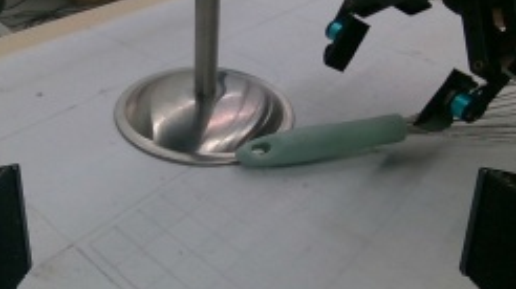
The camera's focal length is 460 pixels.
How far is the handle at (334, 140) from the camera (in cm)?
34.6
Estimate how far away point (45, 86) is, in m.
0.417
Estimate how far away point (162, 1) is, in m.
0.608
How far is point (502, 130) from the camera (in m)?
0.390
